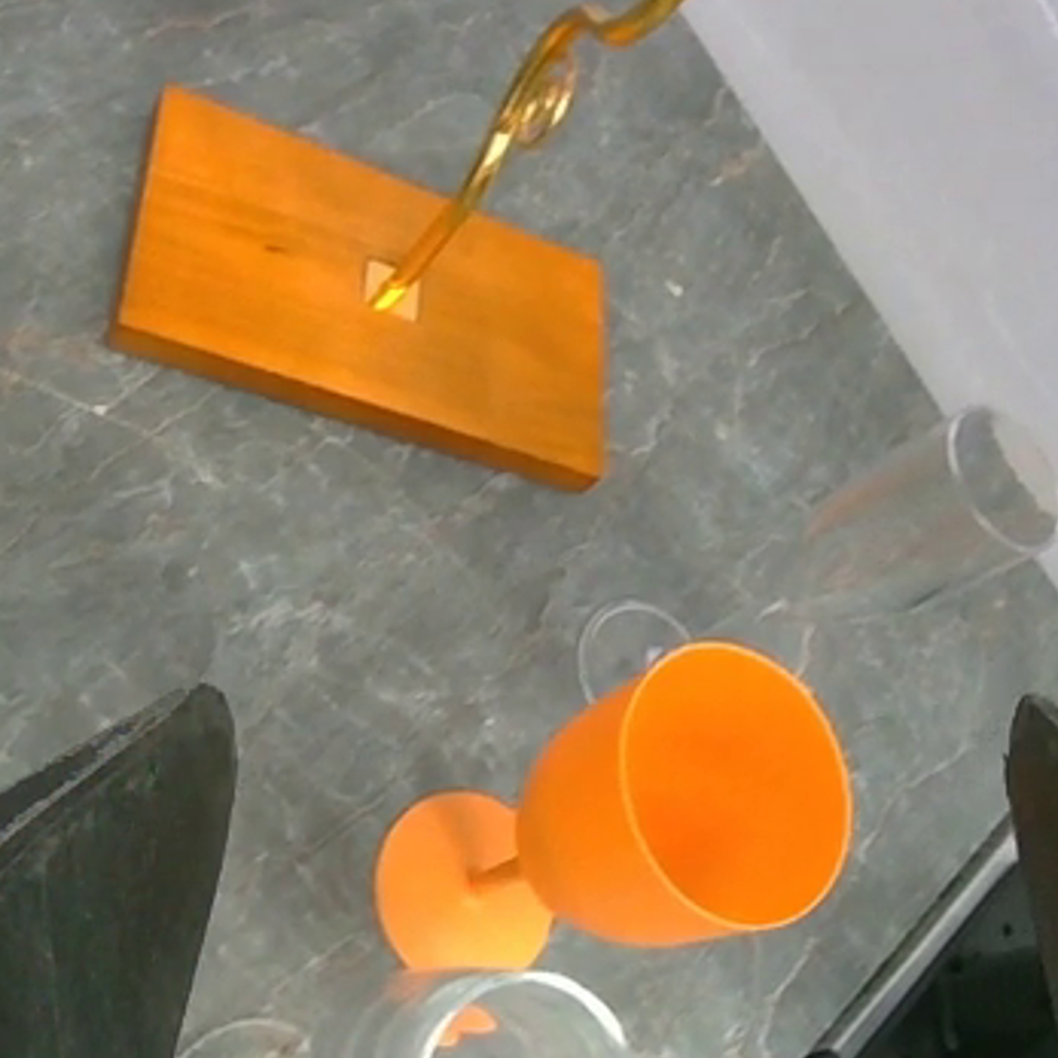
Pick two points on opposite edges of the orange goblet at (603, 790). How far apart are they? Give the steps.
Real span: about 6.8 cm
Opposite edges: (589, 708), (630, 943)
Span in pixels = sqrt((630 - 589)^2 + (943 - 708)^2) = 239 px
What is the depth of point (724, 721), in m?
0.41
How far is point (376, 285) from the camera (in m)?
0.55
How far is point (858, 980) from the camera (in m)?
0.59
